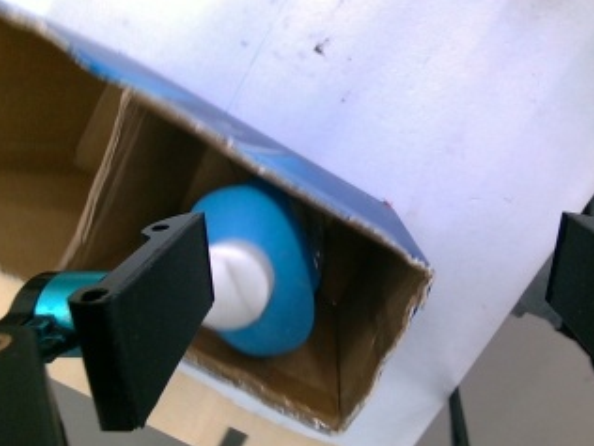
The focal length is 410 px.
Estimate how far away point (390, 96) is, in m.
0.32
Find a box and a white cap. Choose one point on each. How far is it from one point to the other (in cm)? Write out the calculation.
Box: pixel (85, 155), depth ~ 32.3 cm
White cap: pixel (243, 273), depth ~ 14.5 cm
Difference in the image plane ~ 18.5 cm
Depth difference = 32.3 - 14.5 = 17.8 cm
Distance = sqrt(difference in the image plane**2 + depth difference**2) = sqrt(18.5**2 + 17.8**2) = 25.7 cm
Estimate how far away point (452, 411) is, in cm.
36.6
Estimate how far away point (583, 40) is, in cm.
31.7
